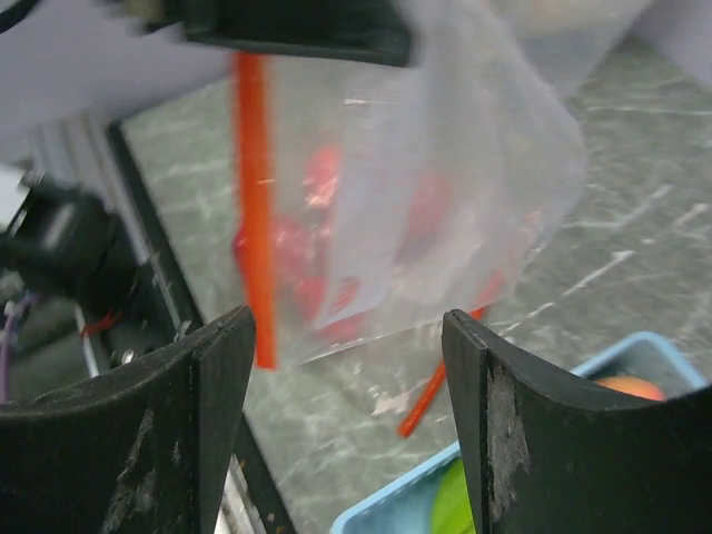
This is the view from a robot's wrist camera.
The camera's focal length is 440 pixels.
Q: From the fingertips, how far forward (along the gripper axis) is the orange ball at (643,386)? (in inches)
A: About 2.4 inches, forward only.
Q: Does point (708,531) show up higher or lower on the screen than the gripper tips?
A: Point (708,531) is lower in the camera image.
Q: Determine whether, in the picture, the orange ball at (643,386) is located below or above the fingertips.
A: The orange ball at (643,386) appears below the fingertips in the picture.
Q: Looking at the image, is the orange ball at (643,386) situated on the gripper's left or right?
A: My answer: right.
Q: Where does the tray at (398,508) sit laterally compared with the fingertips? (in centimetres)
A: Probably 3.2 centimetres to the right.
